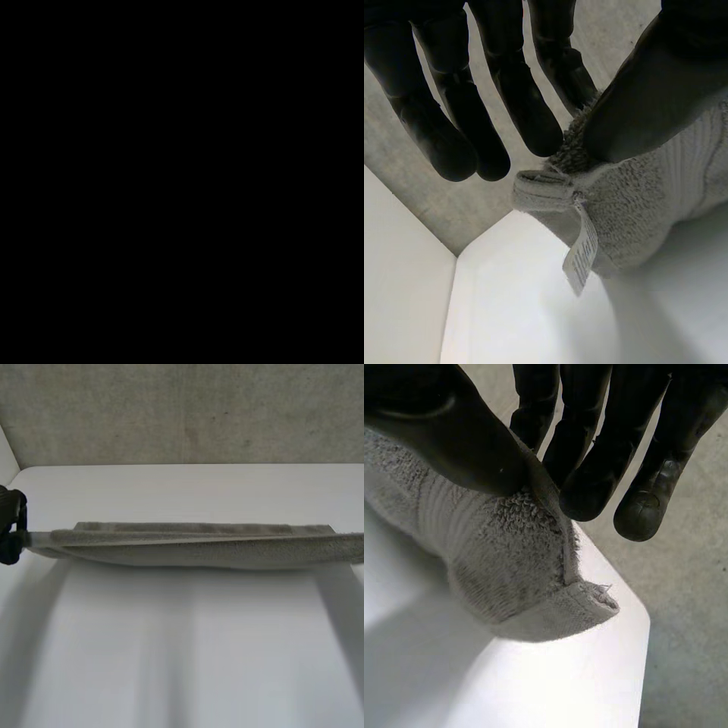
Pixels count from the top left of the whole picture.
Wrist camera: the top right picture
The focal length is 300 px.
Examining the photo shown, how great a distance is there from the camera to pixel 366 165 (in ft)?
2.173

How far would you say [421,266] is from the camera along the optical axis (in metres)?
0.581

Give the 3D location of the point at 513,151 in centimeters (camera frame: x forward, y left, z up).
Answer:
(72.4, 8.0, 7.5)

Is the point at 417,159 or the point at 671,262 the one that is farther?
the point at 417,159

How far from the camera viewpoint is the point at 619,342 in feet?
0.913

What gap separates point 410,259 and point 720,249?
0.519 metres

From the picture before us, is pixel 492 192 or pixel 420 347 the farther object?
pixel 492 192

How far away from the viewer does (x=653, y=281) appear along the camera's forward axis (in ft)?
1.006

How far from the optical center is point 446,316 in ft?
1.761

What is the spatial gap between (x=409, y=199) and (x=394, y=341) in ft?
1.224

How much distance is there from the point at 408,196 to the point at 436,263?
181 mm

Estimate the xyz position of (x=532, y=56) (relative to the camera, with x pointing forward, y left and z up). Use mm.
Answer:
(672, 30, 284)

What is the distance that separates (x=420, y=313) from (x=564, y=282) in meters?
0.266

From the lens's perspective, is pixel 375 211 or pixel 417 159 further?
pixel 417 159

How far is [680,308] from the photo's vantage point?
0.881 feet

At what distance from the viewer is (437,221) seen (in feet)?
2.409

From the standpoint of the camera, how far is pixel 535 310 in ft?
1.270
